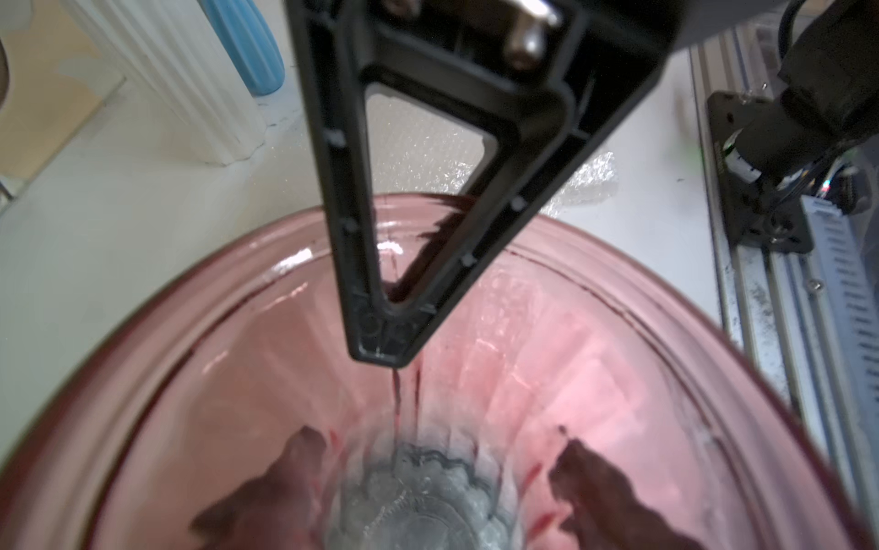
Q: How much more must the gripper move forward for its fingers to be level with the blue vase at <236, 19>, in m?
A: Around 0.318 m.
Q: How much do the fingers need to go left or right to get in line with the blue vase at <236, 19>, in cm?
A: 20.2 cm to the left.
